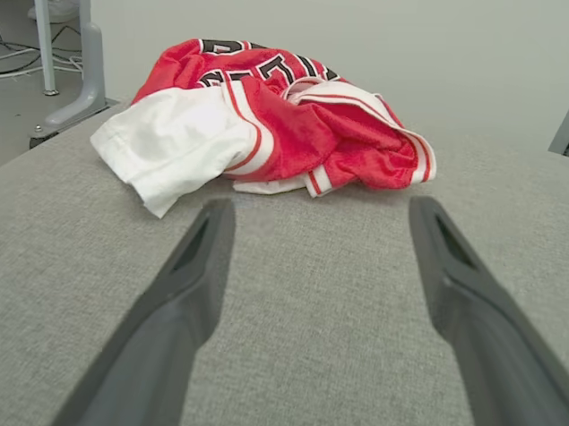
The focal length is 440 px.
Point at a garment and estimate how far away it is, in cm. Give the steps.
Position in the image: (306, 143)
Opposite edges: (91, 138), (385, 103)
Apparent size = √((385 - 91)² + (138 - 103)²) = 296 px
Real size ≈ 20.7 cm
Depth = focal length · real size / apparent size = 440 · 20.7 / 296 = 30.8 cm
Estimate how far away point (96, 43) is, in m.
0.945
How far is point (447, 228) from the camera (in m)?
0.093
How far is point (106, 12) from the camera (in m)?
0.906
